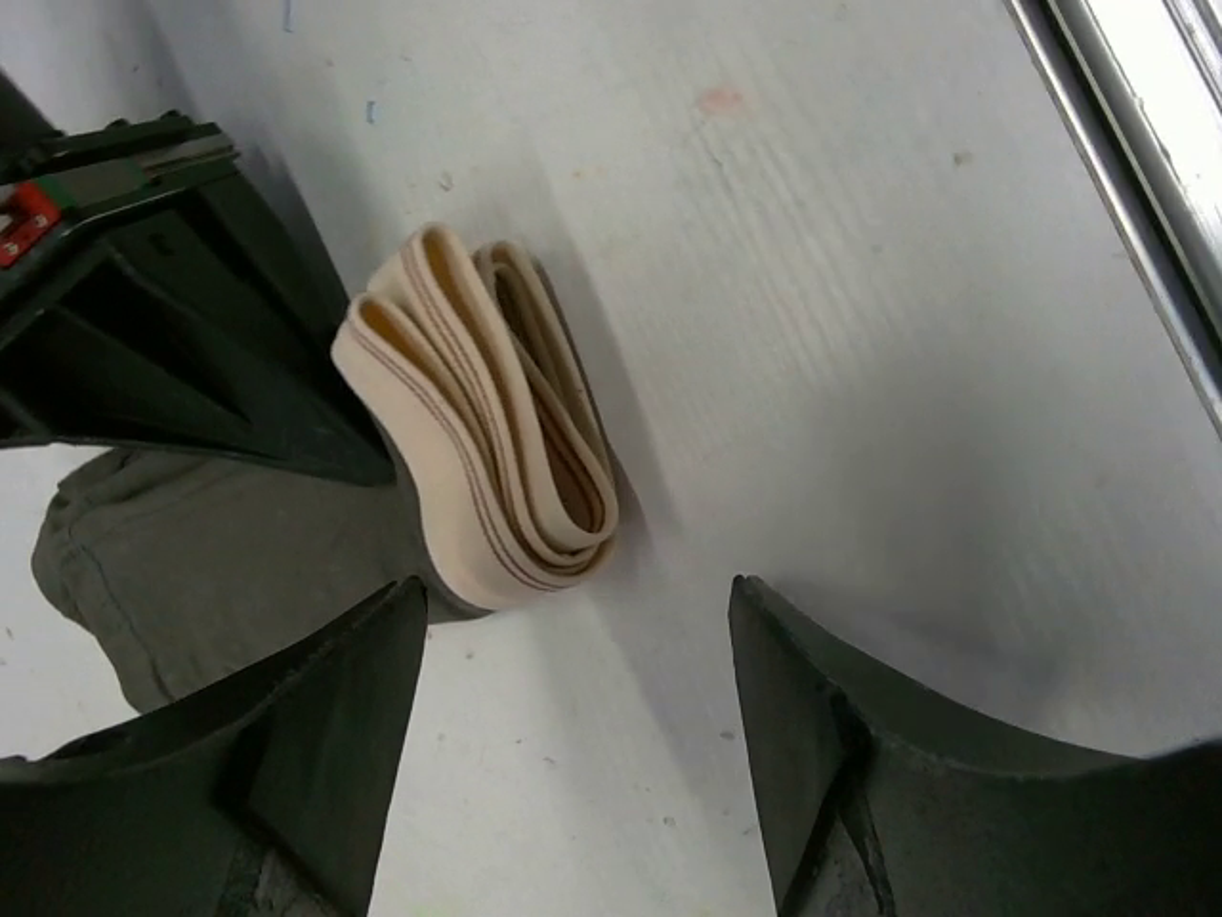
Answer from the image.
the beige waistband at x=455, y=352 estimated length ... 0.077 m
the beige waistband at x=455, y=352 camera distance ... 0.150 m
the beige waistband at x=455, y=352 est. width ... 0.043 m
